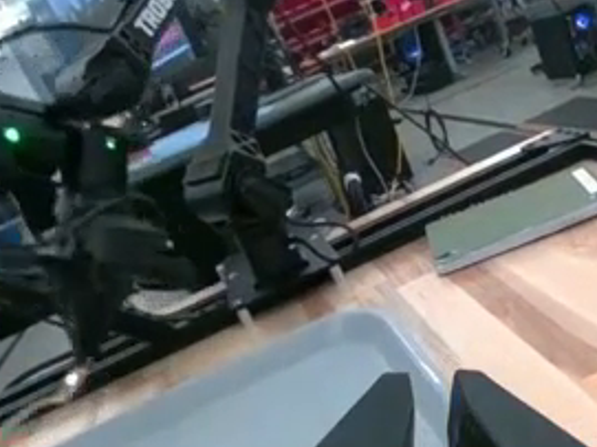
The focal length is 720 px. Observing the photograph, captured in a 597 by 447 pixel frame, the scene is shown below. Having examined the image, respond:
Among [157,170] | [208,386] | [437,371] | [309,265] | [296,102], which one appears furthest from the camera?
[296,102]

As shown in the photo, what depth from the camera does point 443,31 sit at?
495.6 centimetres

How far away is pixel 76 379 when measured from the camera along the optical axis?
0.776 metres

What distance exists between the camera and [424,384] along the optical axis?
46.0 centimetres

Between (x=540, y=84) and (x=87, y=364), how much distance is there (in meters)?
4.720

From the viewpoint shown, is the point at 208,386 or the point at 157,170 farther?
the point at 157,170

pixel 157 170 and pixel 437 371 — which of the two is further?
pixel 157 170

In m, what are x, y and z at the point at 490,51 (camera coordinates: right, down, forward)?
(1.386, -1.232, 5.134)

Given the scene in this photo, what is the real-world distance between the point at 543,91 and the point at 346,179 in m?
3.642

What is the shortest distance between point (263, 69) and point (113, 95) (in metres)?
0.191

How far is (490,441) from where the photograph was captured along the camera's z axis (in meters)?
0.078

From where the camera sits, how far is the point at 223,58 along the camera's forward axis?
767mm

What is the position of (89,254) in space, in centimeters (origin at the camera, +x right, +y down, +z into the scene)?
(-17.5, 2.7, 62.1)

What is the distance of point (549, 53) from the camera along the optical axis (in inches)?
190.91

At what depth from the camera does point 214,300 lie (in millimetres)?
822

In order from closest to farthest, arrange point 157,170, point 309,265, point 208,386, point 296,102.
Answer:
point 208,386
point 309,265
point 157,170
point 296,102

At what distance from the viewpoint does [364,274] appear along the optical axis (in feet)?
2.474

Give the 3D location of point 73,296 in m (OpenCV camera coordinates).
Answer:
(-0.193, 0.064, 0.633)

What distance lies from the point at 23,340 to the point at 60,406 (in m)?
0.330

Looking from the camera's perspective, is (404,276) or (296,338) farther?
(404,276)

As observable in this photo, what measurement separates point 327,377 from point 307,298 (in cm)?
19.5

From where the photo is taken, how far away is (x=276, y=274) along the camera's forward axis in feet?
2.556

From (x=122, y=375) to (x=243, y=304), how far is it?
156 mm
